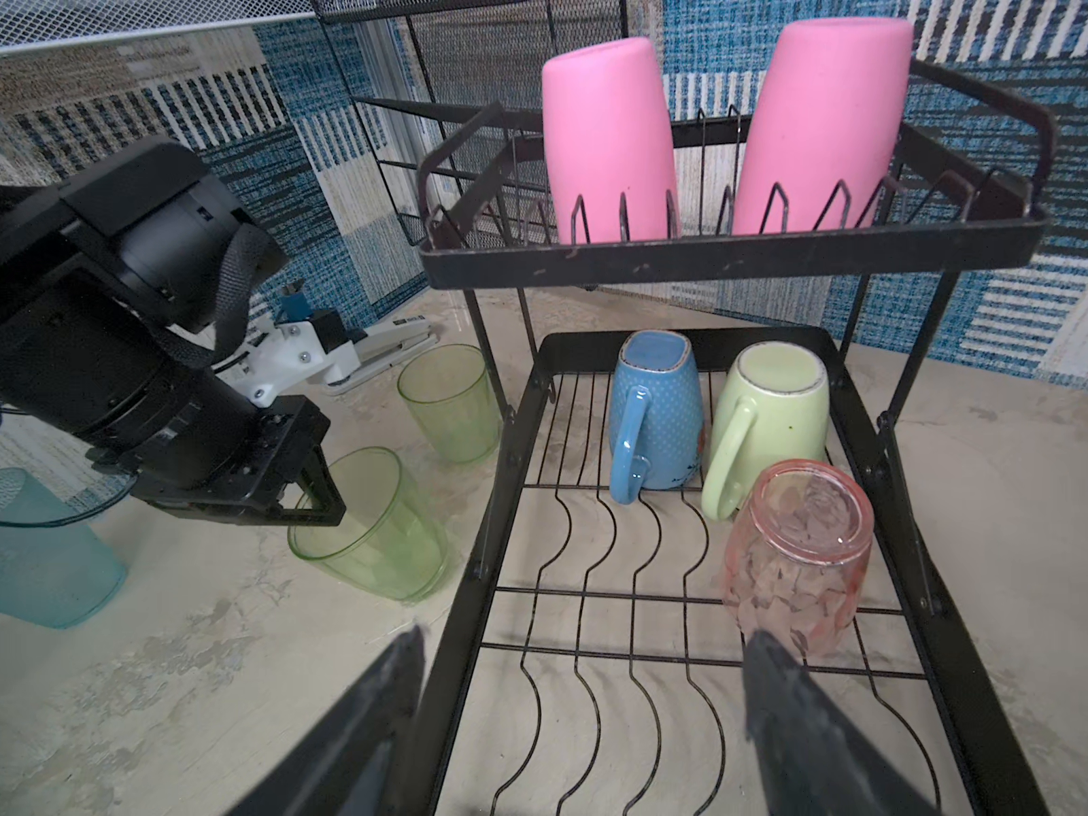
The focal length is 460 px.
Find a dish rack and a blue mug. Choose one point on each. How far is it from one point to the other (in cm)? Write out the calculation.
Dish rack: at (553, 483), depth ≈ 41.6 cm
Blue mug: at (657, 415), depth ≈ 35.1 cm
Offset in the image plane ≈ 10.2 cm
Depth offset = 41.6 - 35.1 = 6.5 cm
Total distance = √(offset in the image plane² + depth offset²) = √(10.2² + 6.5²) = 12.1 cm
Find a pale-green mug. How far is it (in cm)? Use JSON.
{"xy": [770, 412], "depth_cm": 30.6}
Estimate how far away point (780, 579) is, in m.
0.256
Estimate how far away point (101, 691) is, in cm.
34.5
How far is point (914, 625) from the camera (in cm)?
29.0
